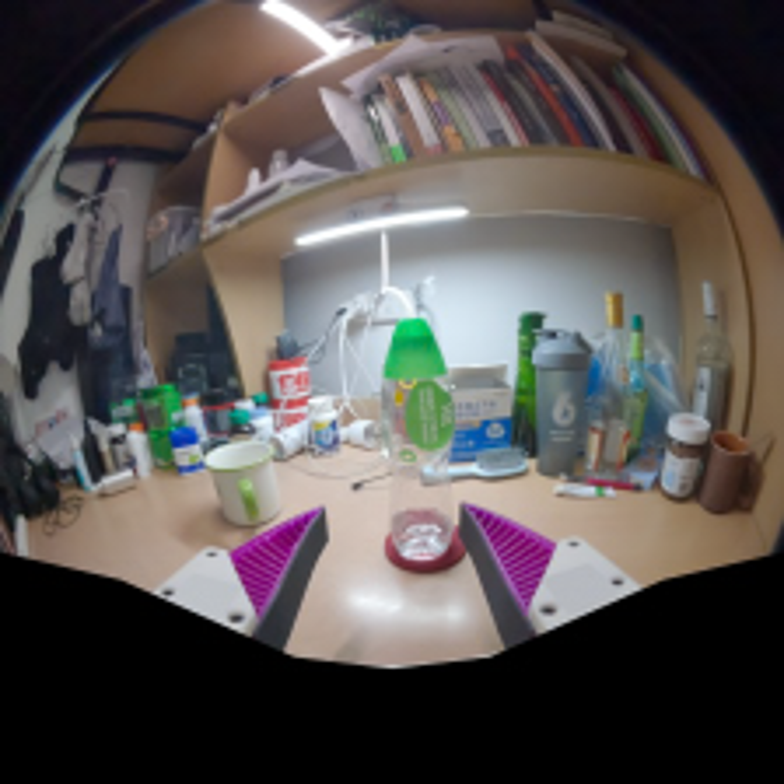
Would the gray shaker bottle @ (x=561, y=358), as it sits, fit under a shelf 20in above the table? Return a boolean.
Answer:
true
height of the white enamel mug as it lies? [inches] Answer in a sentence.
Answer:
It stands 3.5in high.
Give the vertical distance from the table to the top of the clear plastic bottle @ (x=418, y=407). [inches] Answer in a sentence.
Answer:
Its top is 8.9in up.
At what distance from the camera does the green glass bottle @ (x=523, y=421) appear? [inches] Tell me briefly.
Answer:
Roughly 19.8in.
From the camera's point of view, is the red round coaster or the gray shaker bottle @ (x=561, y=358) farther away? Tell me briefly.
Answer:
The gray shaker bottle, by depth.
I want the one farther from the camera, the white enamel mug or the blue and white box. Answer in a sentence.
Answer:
The farther one is the blue and white box.
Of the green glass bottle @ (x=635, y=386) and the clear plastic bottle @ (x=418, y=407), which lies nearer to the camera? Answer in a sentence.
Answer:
The clear plastic bottle is nearer the lens.
